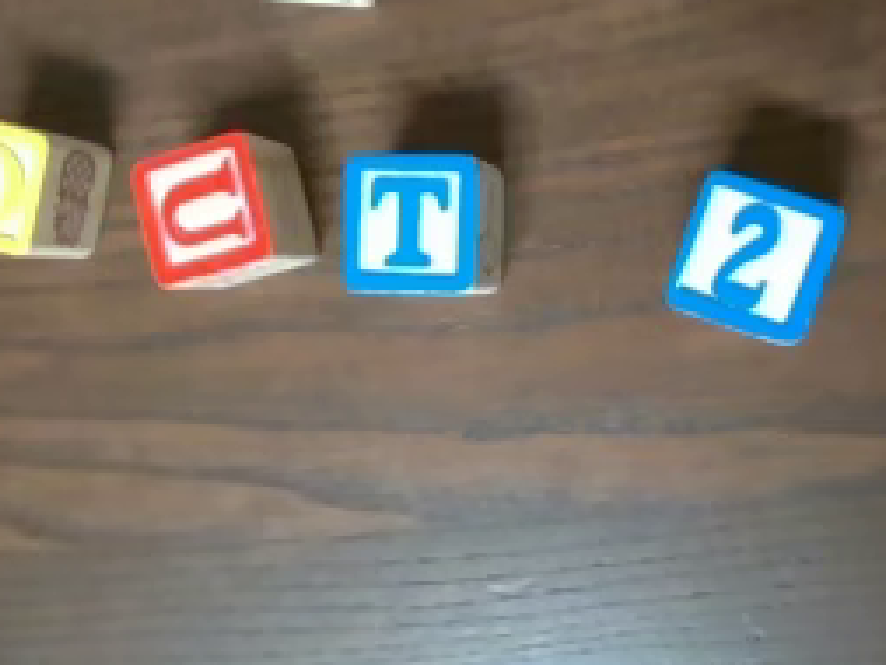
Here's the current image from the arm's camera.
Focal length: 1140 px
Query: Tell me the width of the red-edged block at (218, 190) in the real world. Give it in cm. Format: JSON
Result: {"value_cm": 3.9}
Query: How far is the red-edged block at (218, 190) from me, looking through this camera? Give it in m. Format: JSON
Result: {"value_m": 0.259}
